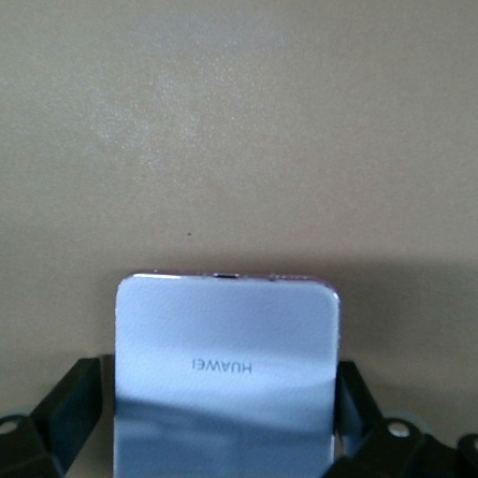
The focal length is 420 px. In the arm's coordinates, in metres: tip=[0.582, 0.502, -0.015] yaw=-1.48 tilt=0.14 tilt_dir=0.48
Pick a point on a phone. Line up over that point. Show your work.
Phone: pixel (226, 357)
Where the gripper would land: (221, 373)
Offset right in the picture ≈ 0.005 m
Offset up in the picture ≈ 0.015 m
Picture right, in the arm's axes = (cos(yaw), sin(yaw)) = (cos(-1.48), sin(-1.48)) = (0.091, -0.996)
Picture up, in the arm's axes = (-sin(yaw), cos(yaw)) = (0.996, 0.091)
Move = offset right × picture right + offset up × picture up = 0.005 × (0.091, -0.996) + 0.015 × (0.996, 0.091) = (0.015, -0.004) m
New position = tip + move = (0.582, 0.502) + (0.015, -0.004) = (0.597, 0.498) m
Distance to move = √(0.015² + (-0.004)²) = 0.016 m
Lined up before the move (within 0.02 m)? 0.016 < 0.02, so yes
